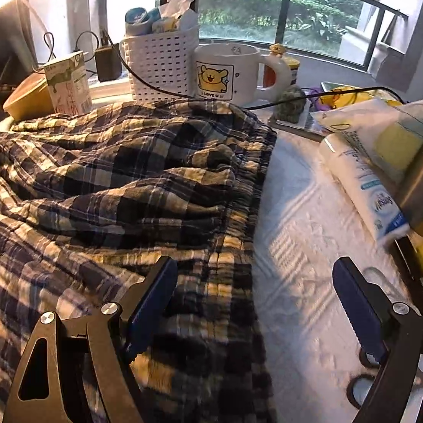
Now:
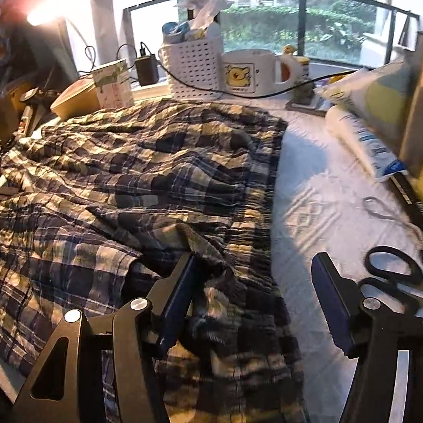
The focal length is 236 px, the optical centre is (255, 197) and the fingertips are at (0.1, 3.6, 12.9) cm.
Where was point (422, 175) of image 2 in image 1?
out of view
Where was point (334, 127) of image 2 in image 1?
[330, 163]
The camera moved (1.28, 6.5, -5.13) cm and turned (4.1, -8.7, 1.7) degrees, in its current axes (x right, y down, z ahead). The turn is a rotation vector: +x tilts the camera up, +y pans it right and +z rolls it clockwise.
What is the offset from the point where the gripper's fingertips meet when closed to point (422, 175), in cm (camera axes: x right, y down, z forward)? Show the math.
Match in image 1: out of view, so can't triangulate
Depth ≈ 18.7 cm
Right of the camera ≈ 16.3 cm
Down from the camera ≈ -2.2 cm
From the fingertips = (right, down, depth) - fingertips = (16.3, -2.2, 18.7) - (0.1, 3.6, 12.9) = (16.2, -5.8, 5.8) cm
Between the fingers? no
